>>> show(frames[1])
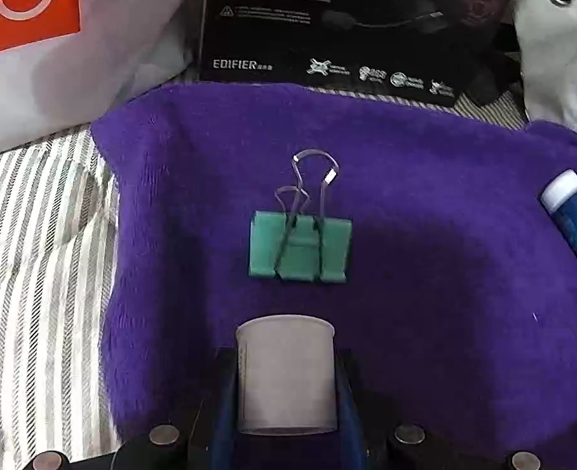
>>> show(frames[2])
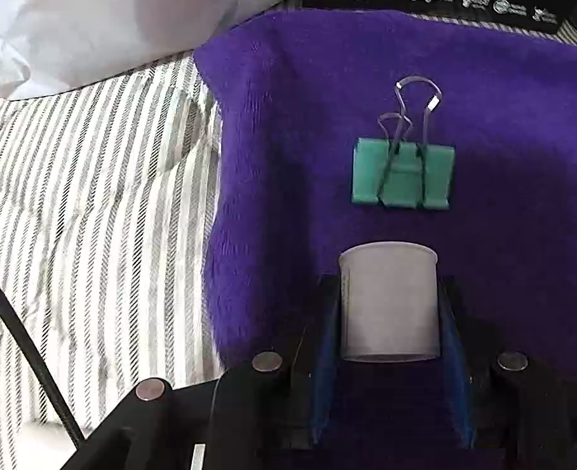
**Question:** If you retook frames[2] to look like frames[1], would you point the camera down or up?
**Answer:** up

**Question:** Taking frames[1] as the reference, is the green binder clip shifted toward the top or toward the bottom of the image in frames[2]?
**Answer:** toward the top

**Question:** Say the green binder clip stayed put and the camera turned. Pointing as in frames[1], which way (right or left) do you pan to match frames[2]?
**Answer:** left

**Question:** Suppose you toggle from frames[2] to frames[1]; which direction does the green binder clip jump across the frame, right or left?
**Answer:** left

